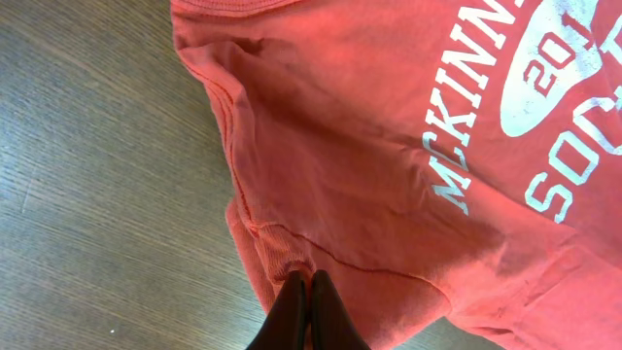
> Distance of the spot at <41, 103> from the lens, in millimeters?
From the viewpoint of this photo, the spot at <41, 103> is 166 mm away.
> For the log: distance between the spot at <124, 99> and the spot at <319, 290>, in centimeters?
The spot at <319, 290> lies at a distance from the spot at <124, 99> of about 15.9 cm.
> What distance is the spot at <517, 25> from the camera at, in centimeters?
The distance from the camera to the spot at <517, 25> is 20.7 cm.
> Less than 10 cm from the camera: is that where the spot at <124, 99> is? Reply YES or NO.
NO
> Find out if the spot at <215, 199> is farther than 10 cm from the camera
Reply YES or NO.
YES
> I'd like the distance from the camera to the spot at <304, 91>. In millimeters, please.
From the viewpoint of this photo, the spot at <304, 91> is 189 mm away.
